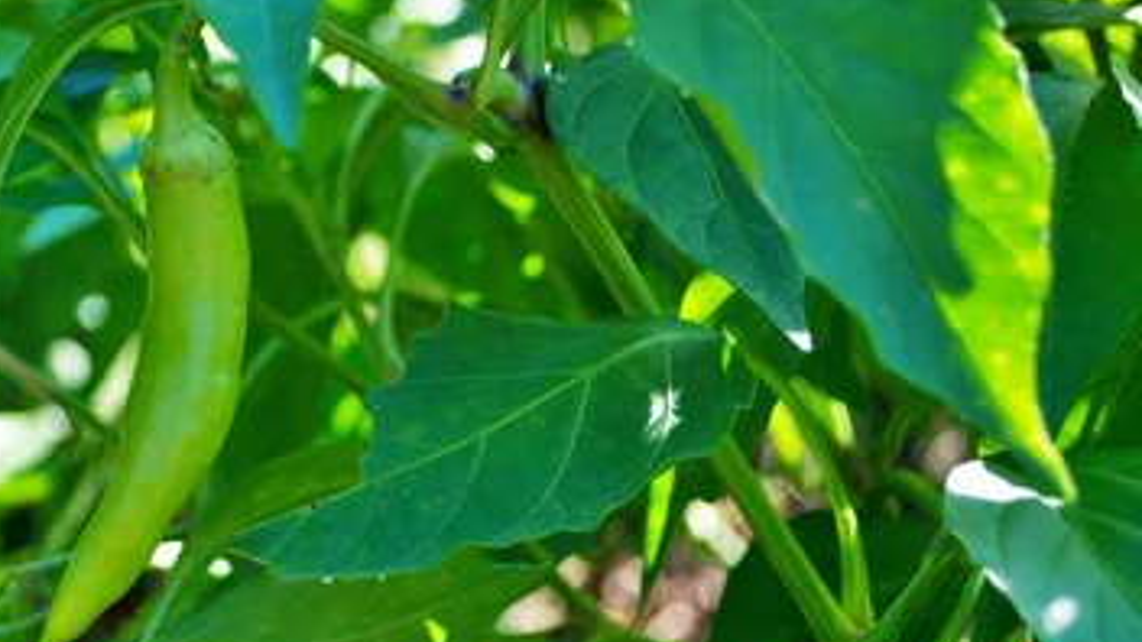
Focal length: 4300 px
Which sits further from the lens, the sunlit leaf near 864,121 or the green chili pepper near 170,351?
green chili pepper
